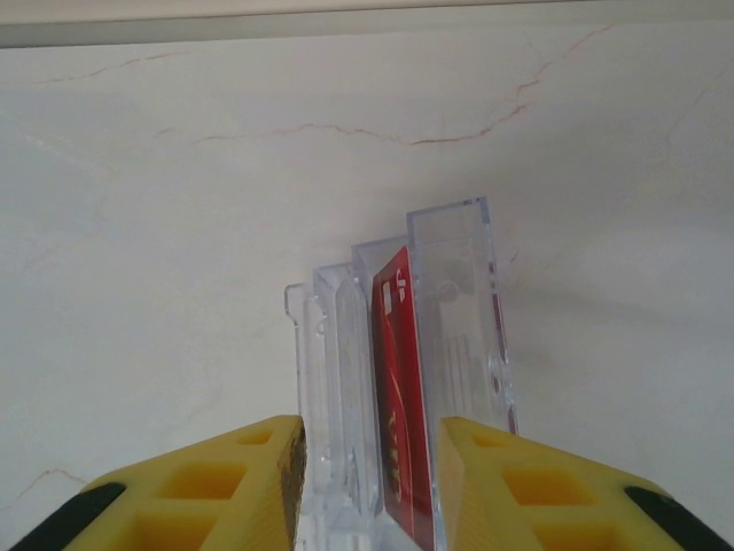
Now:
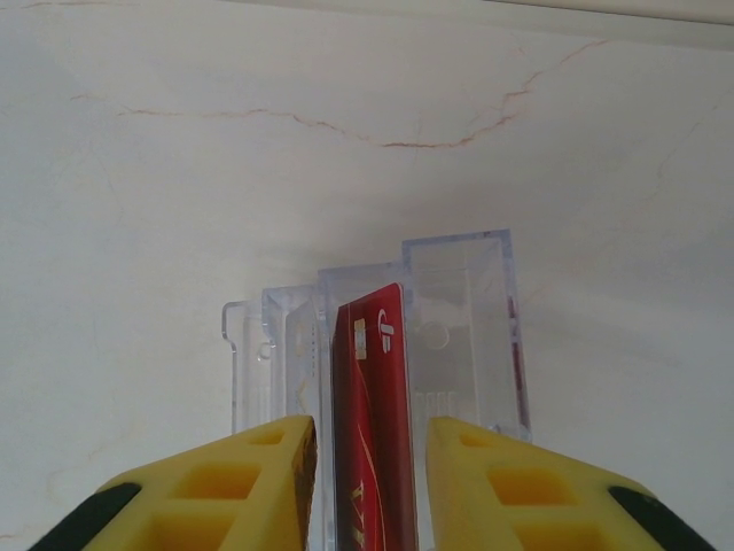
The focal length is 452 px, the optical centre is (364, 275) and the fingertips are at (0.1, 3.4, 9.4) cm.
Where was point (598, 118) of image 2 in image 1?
[605, 98]
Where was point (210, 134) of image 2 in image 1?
[268, 150]
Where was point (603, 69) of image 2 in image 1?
[609, 52]
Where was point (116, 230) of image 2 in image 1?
[198, 235]
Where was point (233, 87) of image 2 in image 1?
[285, 109]
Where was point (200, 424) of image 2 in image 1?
[273, 390]
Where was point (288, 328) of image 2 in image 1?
[337, 303]
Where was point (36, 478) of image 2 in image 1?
[150, 437]
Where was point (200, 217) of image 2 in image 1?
[264, 218]
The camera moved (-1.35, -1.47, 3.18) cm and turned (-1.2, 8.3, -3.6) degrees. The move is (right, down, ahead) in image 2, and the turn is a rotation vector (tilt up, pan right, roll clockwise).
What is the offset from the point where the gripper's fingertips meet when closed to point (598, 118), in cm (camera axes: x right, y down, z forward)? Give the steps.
Same point in image 1: (605, 98)
Lens distortion: small
With the camera's turn undone = (605, 98) rotated by (1.2, -8.3, 3.6) degrees = (538, 111)
Shift in x = 538 - 598 = -60 px
Pixels from centre = 538 - 364 = 174 px
Depth = (focal length * move right - pixels from centre * move ahead) / shift = (452 * (-1.35) - 174 * 3.18) / (-60) = (-610.2 - 553.32) / (-60) = -1163.52 / (-60) = 19.4 cm
Right of the camera = (x - centre x) * depth / focal length = (598 - 364) * 19.4 / 452 = 10.0 cm
Down from the camera = (y - centre y) * depth / focal length = (118 - 275) * 19.4 / 452 = -6.7 cm
From the fingertips = (right, down, depth) - fingertips = (10.0, -6.7, 19.4) - (0.1, 3.4, 9.4) = (9.9, -10.1, 10.0) cm
Between the fingers? no
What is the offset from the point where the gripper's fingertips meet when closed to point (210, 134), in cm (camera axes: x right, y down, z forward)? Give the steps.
Same point in image 1: (268, 150)
Lens distortion: small
With the camera's turn undone = (268, 150) rotated by (1.2, -8.3, 3.6) degrees = (205, 126)
Shift in y = 126 - 134 = -8 px, too small to triangulate
Depth ≈ 22.3 cm
Right of the camera = (x - centre x) * depth / focal length = (210 - 364) * 22.3 / 452 = -7.6 cm
Down from the camera = (y - centre y) * depth / focal length = (134 - 275) * 22.3 / 452 = -7.0 cm
From the fingertips = (right, down, depth) - fingertips = (-7.6, -7.0, 22.3) - (0.1, 3.4, 9.4) = (-7.7, -10.4, 12.9) cm
Between the fingers? no
